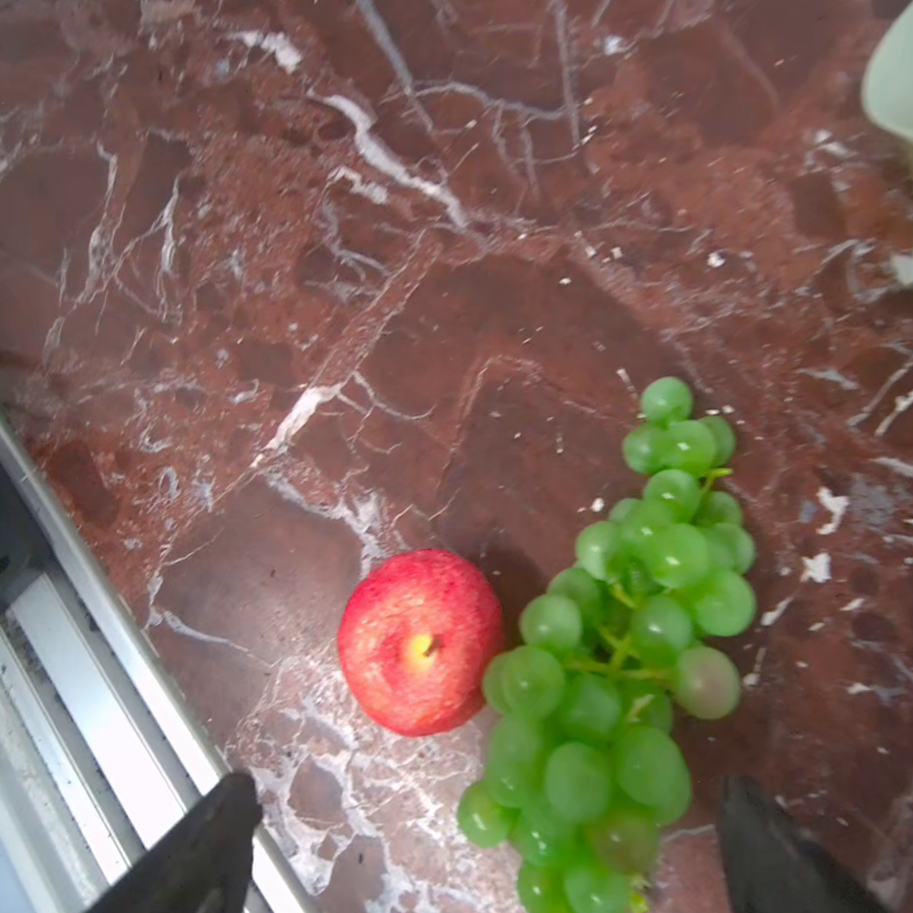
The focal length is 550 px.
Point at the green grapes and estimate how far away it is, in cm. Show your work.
Pixel: (614, 670)
Edges: (523, 908), (720, 418)
Apparent size = √((720 - 523)² + (908 - 418)²) = 528 px
Physical size ≈ 16.7 cm
Distance = focal length · physical size / apparent size = 550 · 16.7 / 528 = 17.4 cm
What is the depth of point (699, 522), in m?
0.198
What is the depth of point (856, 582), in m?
0.204
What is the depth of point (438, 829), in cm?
20.9
